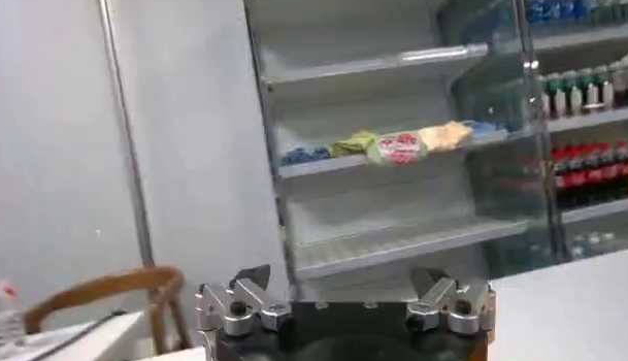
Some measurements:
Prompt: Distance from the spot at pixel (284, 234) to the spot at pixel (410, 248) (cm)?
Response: 47.6

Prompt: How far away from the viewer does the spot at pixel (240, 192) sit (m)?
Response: 1.728

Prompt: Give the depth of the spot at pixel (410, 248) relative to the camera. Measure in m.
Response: 1.232

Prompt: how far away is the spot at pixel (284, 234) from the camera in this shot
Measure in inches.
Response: 43.1

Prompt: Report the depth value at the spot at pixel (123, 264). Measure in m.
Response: 1.714

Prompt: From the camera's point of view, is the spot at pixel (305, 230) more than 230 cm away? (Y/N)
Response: N

